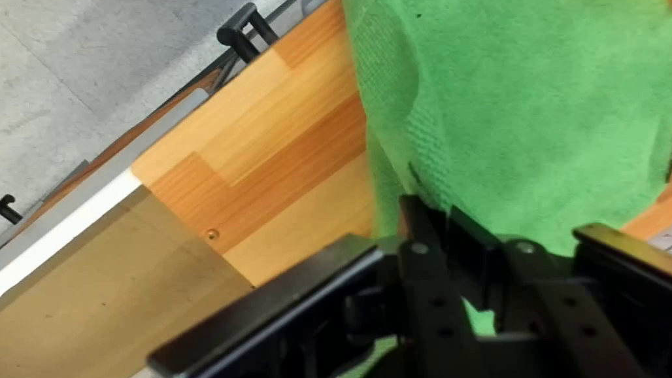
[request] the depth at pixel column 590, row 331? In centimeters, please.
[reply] 8.9 cm.
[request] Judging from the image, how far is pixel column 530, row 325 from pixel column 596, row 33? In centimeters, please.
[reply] 18.9 cm.
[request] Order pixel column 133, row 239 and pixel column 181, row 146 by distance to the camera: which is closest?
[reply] Pixel column 181, row 146.
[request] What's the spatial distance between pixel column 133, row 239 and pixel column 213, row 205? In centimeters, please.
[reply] 12.9 cm.
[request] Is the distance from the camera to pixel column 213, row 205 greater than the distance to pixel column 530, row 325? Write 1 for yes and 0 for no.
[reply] 1
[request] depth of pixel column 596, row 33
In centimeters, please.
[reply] 23.4 cm.
